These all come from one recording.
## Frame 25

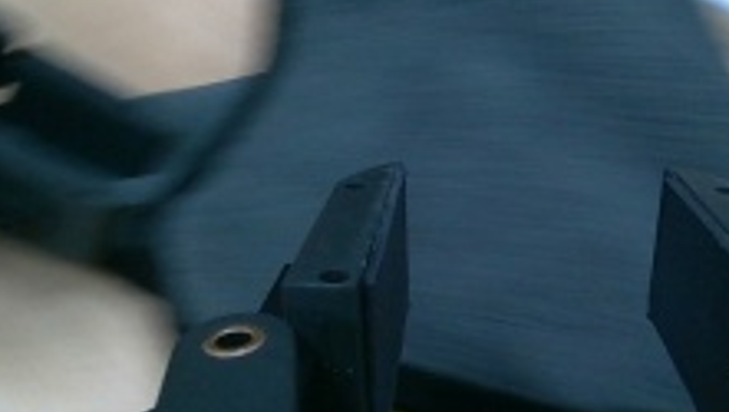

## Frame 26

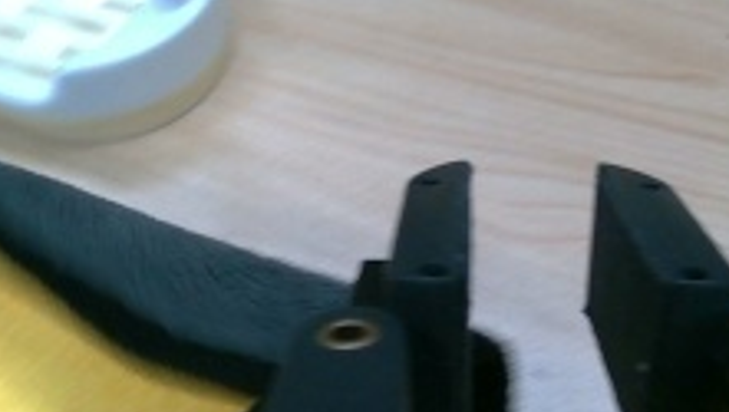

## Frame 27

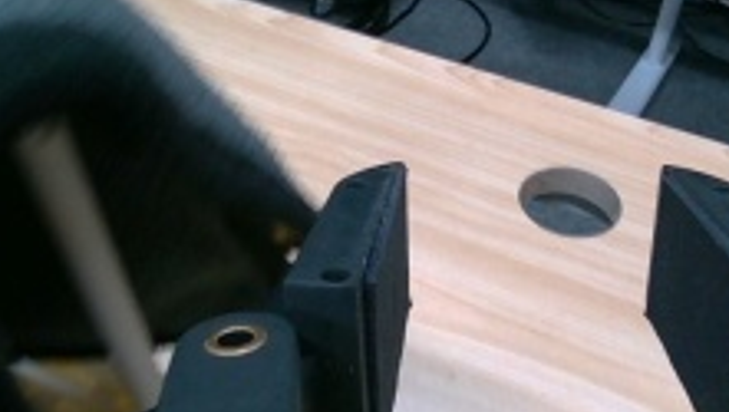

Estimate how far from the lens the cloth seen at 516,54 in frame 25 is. It's 22.4 centimetres away.
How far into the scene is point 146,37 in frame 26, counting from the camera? That's 16.8 centimetres.
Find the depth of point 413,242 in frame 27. Close to 31.8 centimetres.
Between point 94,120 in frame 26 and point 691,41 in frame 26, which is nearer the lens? Point 94,120 in frame 26, it seems.
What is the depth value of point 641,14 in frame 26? Looks like 21.4 centimetres.
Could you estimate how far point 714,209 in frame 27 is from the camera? It's 8.6 centimetres away.
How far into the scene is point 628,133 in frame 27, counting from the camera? Point 628,133 in frame 27 sits about 37.2 centimetres away.
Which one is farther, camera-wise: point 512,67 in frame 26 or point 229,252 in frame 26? It would be point 512,67 in frame 26.
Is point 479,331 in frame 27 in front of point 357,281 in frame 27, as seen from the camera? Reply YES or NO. NO
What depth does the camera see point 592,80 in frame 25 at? About 21.2 centimetres from the camera.
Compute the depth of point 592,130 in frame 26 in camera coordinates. The depth is 18.8 centimetres.
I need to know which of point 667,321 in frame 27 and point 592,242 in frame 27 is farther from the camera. Point 592,242 in frame 27, it's more distant.
